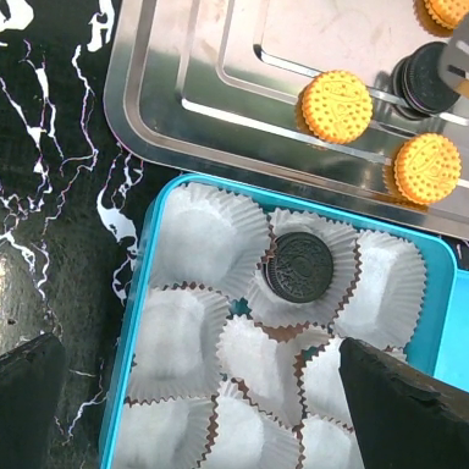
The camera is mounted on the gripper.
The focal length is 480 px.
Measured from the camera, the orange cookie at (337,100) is 12 inches away.
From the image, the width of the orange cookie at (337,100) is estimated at 2 inches.
